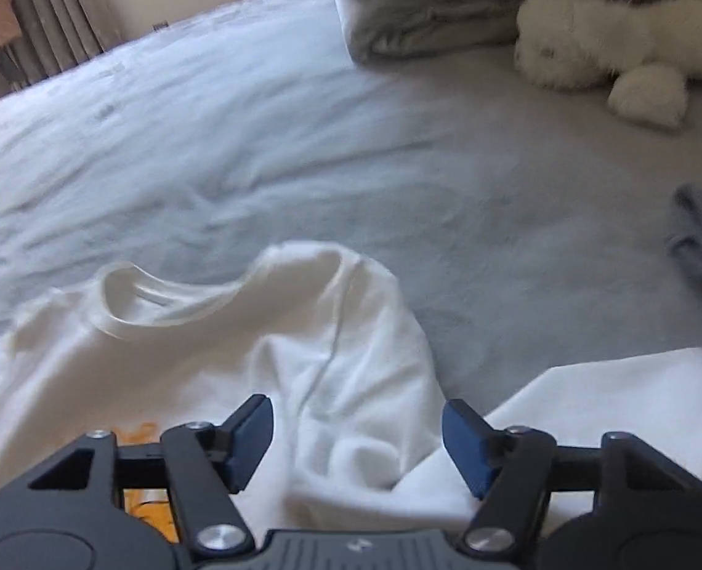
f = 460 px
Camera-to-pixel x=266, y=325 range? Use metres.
0.225 m.

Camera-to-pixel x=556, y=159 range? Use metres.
0.350 m.

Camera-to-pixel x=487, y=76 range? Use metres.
0.504 m.

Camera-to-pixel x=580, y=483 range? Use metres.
0.078 m.

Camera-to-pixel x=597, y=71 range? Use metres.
0.365 m.

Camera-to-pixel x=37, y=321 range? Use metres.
0.225 m.

